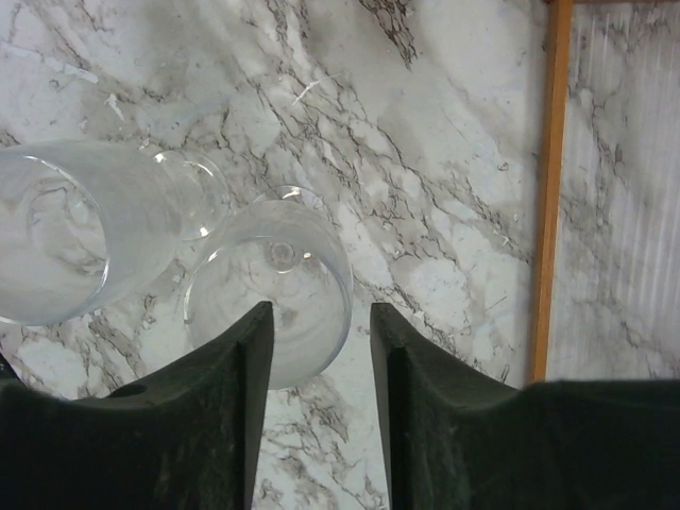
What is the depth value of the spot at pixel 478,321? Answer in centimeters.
About 34.8cm
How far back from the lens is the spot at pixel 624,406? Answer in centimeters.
About 3.3cm
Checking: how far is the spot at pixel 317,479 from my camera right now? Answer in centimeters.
About 37.1cm
